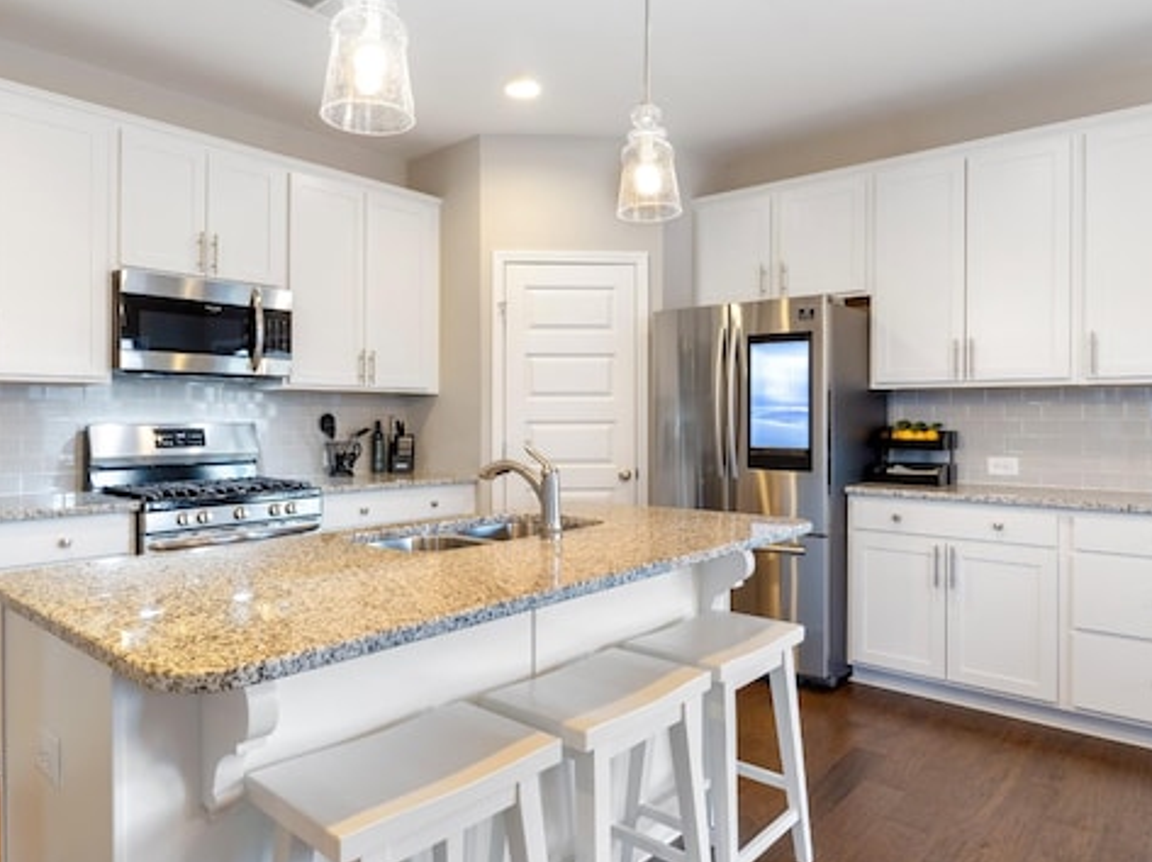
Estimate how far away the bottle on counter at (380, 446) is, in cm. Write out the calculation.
Edge pixels: (379, 418), (378, 475)
Actual span ~ 31.2 cm
Span in pixels = sqrt((379 - 378)**2 + (475 - 418)**2) = 57 px
Focal length ~ 810 px
Depth = focal length * actual span / span in pixels = 810 * 31.2 / 57 = 443.4 cm
